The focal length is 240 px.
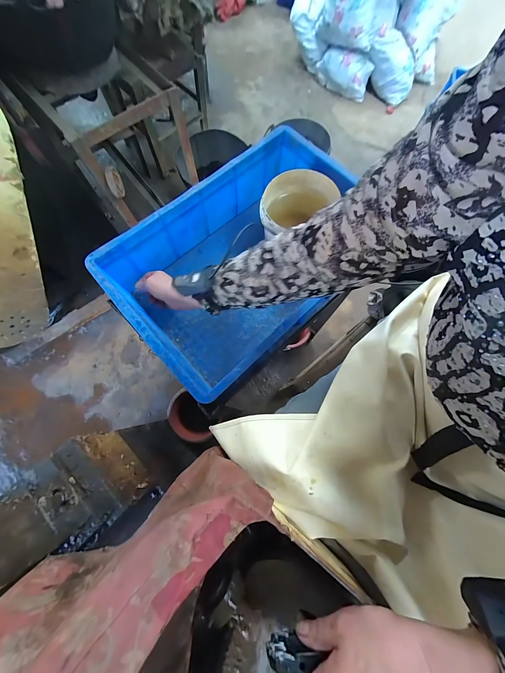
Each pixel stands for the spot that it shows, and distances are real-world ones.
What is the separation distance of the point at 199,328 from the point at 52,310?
0.96m

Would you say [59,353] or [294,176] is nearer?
[294,176]

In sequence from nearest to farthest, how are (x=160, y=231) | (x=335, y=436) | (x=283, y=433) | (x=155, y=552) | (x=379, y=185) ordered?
1. (x=379, y=185)
2. (x=155, y=552)
3. (x=335, y=436)
4. (x=283, y=433)
5. (x=160, y=231)

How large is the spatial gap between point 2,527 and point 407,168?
602 millimetres

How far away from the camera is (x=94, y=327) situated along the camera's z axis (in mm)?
1224

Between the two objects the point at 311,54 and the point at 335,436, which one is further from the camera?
the point at 311,54

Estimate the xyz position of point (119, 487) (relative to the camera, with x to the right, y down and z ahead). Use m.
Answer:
(-0.248, 0.281, 0.450)

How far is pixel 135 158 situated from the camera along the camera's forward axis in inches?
55.00

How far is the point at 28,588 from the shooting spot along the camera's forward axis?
0.25 metres

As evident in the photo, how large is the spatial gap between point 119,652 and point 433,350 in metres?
0.36

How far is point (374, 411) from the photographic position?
0.30 m

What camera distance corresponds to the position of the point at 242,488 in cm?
28.4

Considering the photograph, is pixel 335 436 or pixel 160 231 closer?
pixel 335 436

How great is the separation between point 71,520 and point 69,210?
3.167 feet

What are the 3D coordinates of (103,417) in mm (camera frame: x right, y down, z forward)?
(-670, 362, 1085)

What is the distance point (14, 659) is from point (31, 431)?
3.860ft

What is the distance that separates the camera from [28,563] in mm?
319

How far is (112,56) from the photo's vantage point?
0.81 meters

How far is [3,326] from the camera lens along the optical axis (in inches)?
34.65

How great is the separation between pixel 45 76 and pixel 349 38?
200.9cm

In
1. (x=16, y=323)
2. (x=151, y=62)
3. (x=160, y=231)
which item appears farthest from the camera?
(x=151, y=62)

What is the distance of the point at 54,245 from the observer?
95.2 cm

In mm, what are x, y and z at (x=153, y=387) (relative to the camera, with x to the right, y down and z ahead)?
(-455, 237, 1109)
